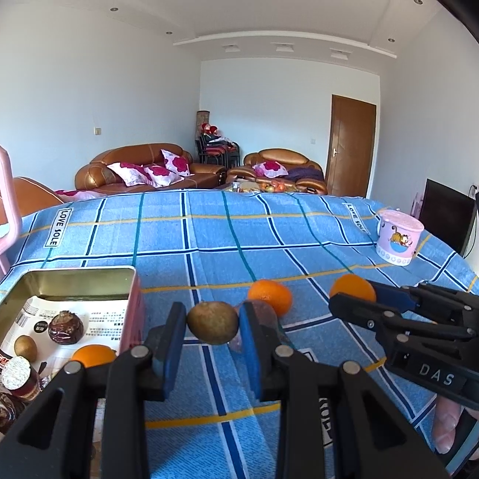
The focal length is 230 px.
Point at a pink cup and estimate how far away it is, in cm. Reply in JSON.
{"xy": [399, 230], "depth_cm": 29.7}
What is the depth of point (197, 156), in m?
3.996
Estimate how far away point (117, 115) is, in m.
2.334
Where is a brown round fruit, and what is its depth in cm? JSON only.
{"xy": [213, 321], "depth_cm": 11.2}
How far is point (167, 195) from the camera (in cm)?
41.0
